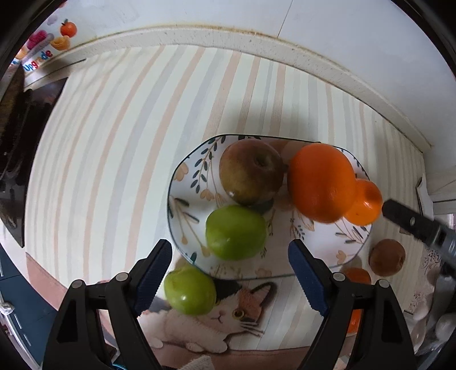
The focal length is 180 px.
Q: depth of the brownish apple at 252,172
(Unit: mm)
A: 145
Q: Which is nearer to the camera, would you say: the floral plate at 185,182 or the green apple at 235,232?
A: green apple
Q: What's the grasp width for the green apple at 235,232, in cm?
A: 5.6
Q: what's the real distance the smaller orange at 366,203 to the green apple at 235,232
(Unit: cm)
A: 16.1
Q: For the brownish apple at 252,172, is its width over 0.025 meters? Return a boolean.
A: true
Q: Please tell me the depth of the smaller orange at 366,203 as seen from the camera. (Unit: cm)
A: 16.2
